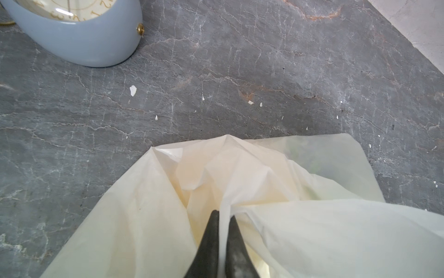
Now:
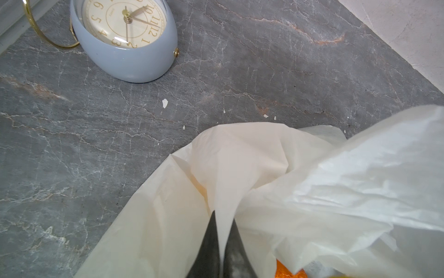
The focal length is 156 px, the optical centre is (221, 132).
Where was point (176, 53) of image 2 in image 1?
[140, 29]
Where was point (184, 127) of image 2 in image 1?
[156, 117]
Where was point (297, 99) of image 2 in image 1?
[285, 82]
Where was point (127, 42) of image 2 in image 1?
[71, 14]
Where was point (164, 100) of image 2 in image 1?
[132, 87]
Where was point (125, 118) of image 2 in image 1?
[86, 109]
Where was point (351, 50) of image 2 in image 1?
[348, 26]
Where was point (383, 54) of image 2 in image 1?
[381, 31]
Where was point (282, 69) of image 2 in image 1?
[270, 49]
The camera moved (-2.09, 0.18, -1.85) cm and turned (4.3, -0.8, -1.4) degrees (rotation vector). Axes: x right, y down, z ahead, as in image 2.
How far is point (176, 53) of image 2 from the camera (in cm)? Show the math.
In image 1: (140, 29)
Lens distortion: small, but non-square pixels can throw off triangulation
Estimated depth ≈ 16.4 cm
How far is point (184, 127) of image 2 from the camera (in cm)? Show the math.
In image 1: (156, 117)
Lens distortion: small
Corrected for the turn = (156, 117) rotated by (-4.3, 0.8, 1.4) degrees = (159, 127)
Shift in x = 159 − 184 = -25 px
Pixels from centre = 159 − 221 = -62 px
Depth = (focal length × move right − pixels from centre × move ahead) / shift = (156 × (-2.09) − (-62) × (-1.85)) / (-25) = (-326.04 − 114.7) / (-25) = -440.74 / (-25) = 17.6 cm
